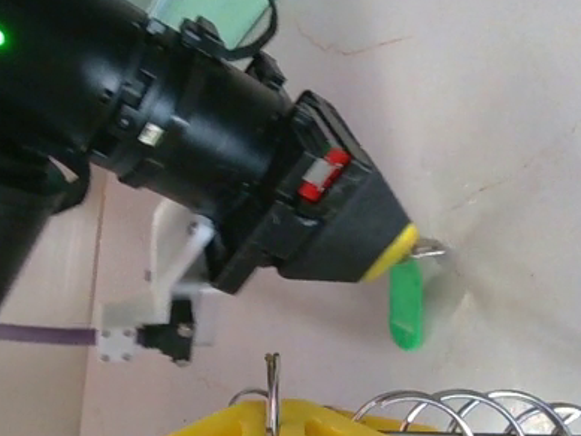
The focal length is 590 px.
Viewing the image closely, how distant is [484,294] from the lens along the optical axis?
10.60 inches

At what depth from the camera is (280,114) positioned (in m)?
0.204

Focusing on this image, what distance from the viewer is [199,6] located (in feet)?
1.650

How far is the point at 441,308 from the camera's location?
0.939ft

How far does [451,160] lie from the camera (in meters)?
0.306

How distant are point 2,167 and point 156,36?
0.064 m

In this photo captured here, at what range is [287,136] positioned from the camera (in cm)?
19.9

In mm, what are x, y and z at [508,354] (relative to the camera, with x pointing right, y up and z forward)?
(92, -58, 253)

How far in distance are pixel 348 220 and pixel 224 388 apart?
0.237 m

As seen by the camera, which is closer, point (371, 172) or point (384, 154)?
point (371, 172)

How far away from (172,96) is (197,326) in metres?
0.106

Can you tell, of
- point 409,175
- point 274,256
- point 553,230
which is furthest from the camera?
point 409,175

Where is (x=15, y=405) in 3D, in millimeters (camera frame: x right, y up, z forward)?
(-295, -201, 616)

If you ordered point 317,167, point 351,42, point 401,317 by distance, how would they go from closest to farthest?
point 317,167, point 401,317, point 351,42

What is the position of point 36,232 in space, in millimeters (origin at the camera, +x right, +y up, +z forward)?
(-87, -5, 196)

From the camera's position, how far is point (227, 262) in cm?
20.4

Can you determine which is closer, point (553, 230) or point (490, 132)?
point (553, 230)

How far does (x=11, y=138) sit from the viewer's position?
18.1cm

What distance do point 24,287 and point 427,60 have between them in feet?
1.790

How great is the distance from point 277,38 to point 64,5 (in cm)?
33.9

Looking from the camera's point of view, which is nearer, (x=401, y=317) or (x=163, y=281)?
(x=163, y=281)

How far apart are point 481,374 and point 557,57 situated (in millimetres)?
148

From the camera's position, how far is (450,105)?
0.317 m
